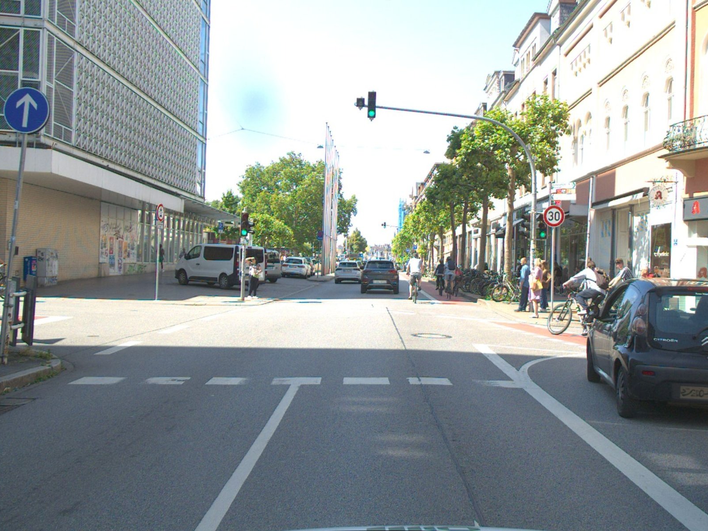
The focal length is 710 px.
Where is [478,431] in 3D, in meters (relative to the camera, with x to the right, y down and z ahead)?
(1.16, 1.47, 6.60)

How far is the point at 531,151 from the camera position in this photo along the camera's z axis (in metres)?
25.5

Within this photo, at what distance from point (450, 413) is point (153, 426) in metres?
2.92

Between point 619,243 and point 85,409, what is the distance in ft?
89.6

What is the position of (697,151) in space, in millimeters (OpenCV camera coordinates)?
(10590, -3344, 21603)

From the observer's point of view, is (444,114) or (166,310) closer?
(166,310)

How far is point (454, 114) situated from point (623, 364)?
16.8m

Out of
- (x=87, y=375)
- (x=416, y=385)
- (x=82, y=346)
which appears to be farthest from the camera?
(x=82, y=346)

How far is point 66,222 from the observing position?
32.2m

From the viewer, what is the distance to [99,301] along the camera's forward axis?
23.9 m

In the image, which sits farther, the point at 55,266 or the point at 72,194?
the point at 72,194

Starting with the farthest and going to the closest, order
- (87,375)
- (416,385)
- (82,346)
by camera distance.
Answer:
1. (82,346)
2. (87,375)
3. (416,385)

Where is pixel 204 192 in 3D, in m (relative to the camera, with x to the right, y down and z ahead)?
(-11.04, -5.12, 53.28)

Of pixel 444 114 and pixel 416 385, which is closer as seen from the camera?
pixel 416 385

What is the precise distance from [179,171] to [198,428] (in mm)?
41203

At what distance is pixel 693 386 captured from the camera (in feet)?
23.0

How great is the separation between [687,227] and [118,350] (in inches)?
756

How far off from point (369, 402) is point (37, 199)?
25353 mm

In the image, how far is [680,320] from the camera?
6.97 metres

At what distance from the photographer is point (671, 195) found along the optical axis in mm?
24593

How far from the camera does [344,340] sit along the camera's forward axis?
44.1ft

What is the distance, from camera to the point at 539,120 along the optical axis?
89.2 ft

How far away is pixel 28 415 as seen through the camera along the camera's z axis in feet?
24.2
